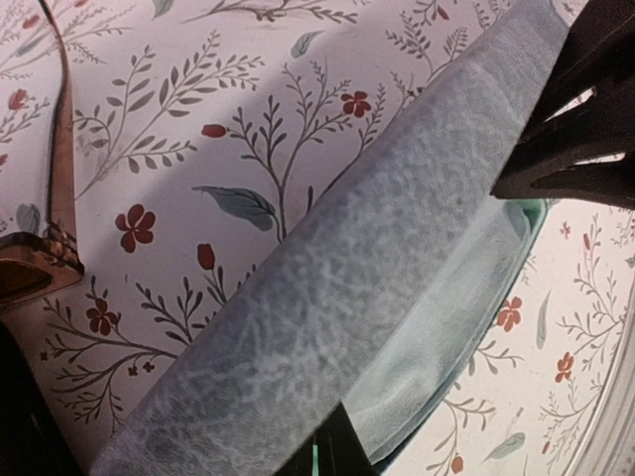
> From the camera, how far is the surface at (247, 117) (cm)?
12.9 centimeters.
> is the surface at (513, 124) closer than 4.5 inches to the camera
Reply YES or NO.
YES.
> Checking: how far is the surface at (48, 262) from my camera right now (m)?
0.081 meters.
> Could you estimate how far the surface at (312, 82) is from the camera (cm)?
13.8 centimeters.
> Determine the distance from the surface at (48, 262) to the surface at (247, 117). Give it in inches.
3.6 inches.
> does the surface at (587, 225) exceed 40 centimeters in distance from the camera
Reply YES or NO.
NO.
